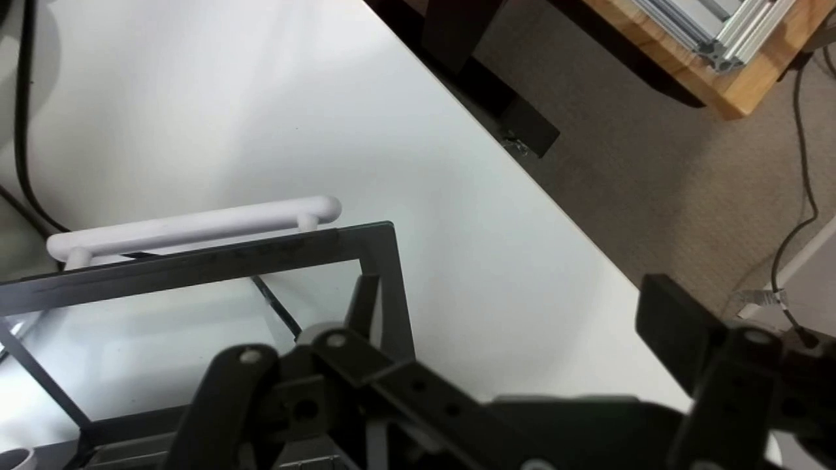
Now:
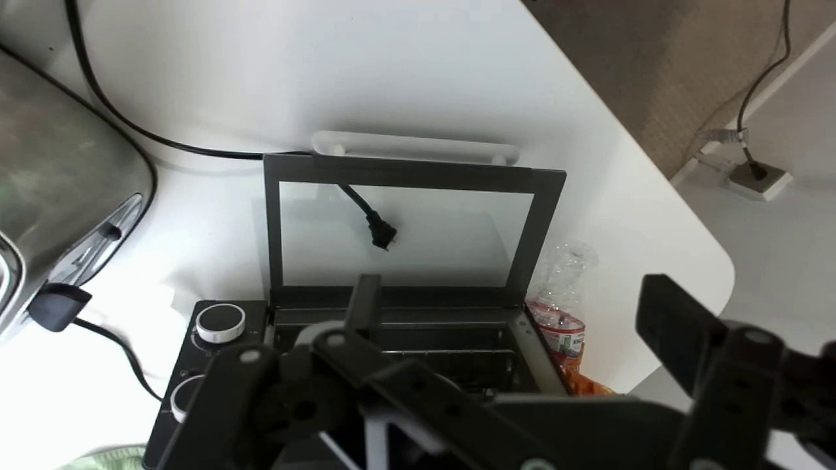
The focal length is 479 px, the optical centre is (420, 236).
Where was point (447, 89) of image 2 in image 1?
[394, 203]
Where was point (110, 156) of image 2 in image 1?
[13, 250]
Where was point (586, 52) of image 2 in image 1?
[598, 208]
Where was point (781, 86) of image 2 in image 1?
[817, 249]
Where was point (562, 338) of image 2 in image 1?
out of view
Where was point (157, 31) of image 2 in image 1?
[99, 133]
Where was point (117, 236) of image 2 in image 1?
out of view
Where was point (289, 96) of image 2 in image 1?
[224, 203]
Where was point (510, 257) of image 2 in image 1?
hidden
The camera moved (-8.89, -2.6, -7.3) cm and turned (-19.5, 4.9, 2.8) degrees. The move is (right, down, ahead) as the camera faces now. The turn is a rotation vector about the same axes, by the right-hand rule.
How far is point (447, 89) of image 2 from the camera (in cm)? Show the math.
Match in image 1: (394, 203)
Lens distortion: small
Without the rotation = (394, 203) rotated by (19.5, -4.9, -2.8) degrees = (342, 30)
Parallax in x = 342 - 447 = -105 px
Pixels from centre = 342 - 420 = -78 px
Depth = (focal length * move right - pixels from centre * move ahead) / parallax = (479 * (-8.89) - (-78) * (-7.3)) / (-105) = (-4258.31 - 569.4) / (-105) = -4827.71 / (-105) = 46.0 cm
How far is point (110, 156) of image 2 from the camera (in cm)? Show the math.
Match in image 1: (13, 250)
Lens distortion: small
Without the rotation = (13, 250) rotated by (19.5, -4.9, -2.8) degrees = (-87, 100)
Parallax in x = -87 - 110 = -197 px
Pixels from centre = -87 - 420 = -507 px
Depth = (focal length * move right - pixels from centre * move ahead) / parallax = (479 * (-8.89) - (-507) * (-7.3)) / (-197) = (-4258.31 - 3701.1) / (-197) = -7959.41 / (-197) = 40.4 cm
